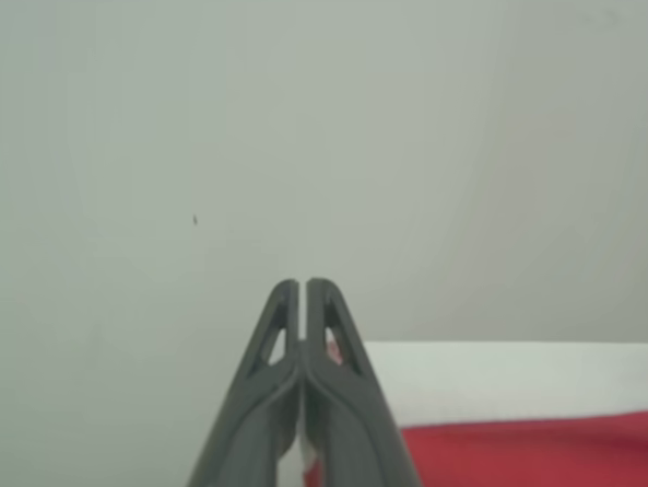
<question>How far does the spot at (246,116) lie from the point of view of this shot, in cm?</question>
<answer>47.0 centimeters</answer>
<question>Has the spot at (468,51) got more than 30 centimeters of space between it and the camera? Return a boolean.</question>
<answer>True</answer>
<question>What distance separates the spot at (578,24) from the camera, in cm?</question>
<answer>54.5 centimeters</answer>
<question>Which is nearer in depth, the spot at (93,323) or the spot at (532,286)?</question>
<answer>The spot at (93,323)</answer>
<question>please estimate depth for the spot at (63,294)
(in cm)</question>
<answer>45.9 centimeters</answer>
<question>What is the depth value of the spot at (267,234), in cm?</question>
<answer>51.0 centimeters</answer>
